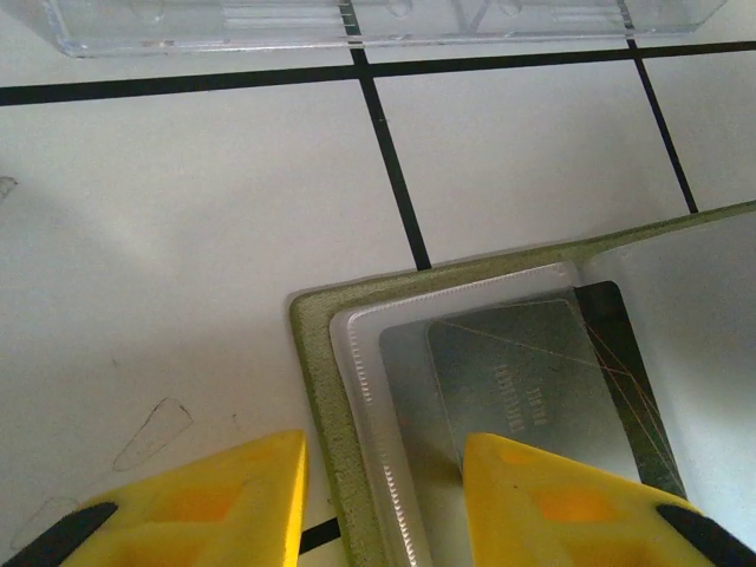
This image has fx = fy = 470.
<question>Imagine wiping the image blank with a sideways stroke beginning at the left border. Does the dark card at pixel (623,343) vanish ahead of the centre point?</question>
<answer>no</answer>
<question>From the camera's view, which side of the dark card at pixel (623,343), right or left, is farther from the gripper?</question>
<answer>right</answer>
